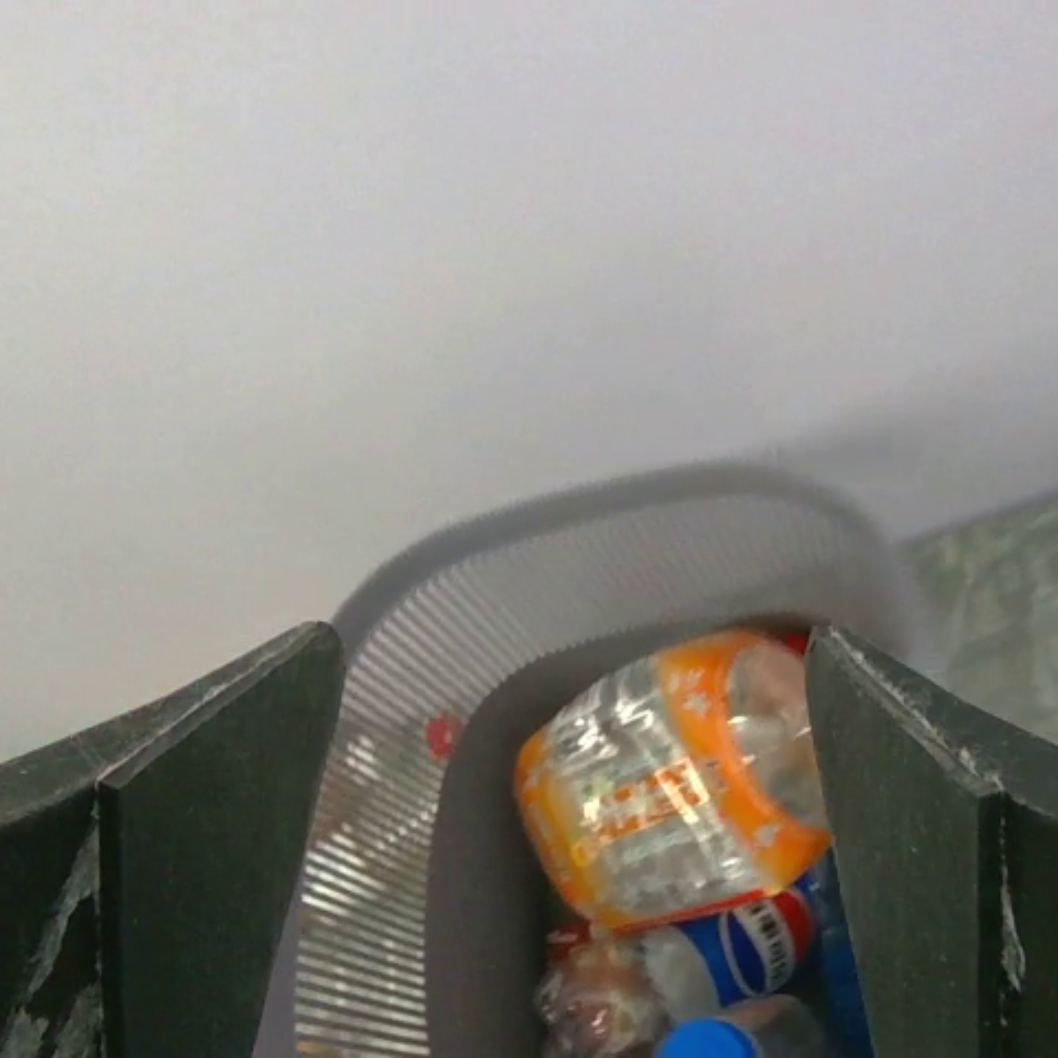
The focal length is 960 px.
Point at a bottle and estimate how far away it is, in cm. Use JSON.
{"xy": [666, 776], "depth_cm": 40.6}
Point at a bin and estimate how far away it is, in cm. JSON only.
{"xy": [569, 583], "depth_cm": 42.7}
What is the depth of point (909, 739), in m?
0.098
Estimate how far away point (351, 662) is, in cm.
40.3
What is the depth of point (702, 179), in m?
0.428
